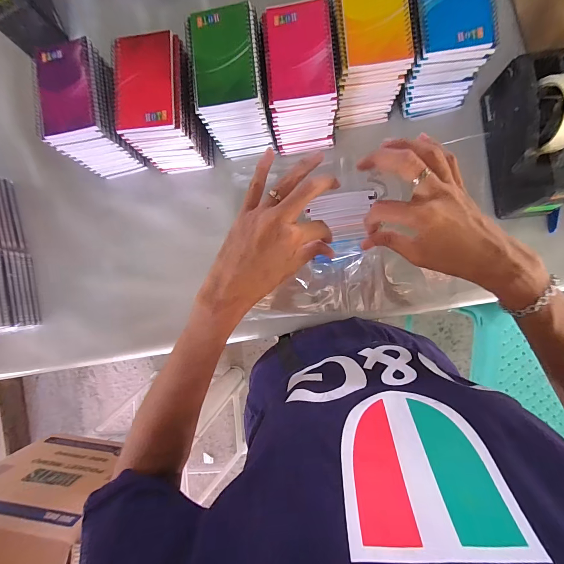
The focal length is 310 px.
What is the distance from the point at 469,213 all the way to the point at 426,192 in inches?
1.61

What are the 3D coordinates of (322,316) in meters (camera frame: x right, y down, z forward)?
(0.068, 0.058, 0.523)

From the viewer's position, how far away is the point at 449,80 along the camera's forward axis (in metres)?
0.440

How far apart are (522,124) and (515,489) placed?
0.446m

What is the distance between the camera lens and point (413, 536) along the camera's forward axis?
17.1 centimetres

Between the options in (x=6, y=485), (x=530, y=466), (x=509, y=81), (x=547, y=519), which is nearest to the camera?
(x=547, y=519)

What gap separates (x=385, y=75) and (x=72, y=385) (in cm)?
157.5

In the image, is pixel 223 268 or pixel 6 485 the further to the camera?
pixel 6 485

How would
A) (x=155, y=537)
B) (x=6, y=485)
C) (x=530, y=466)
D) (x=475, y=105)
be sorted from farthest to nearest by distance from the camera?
(x=6, y=485)
(x=475, y=105)
(x=155, y=537)
(x=530, y=466)

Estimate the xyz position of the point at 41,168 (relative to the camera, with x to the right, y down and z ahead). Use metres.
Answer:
(-0.416, -0.197, 0.536)

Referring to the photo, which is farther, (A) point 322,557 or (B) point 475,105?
(B) point 475,105

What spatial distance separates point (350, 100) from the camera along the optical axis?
1.496ft

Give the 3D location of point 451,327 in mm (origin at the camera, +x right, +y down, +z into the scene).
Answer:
(664, 179, 1210)

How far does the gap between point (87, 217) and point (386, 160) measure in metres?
0.504

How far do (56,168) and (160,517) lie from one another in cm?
55.7

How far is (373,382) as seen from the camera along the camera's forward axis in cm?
29.5

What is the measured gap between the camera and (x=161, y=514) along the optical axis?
0.280 meters

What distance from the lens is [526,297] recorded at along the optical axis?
267mm

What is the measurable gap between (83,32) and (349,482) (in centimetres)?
77.6

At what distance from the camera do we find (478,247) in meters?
0.263

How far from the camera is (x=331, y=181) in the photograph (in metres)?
0.286

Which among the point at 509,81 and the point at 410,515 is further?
the point at 509,81

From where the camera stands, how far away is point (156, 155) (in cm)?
49.2
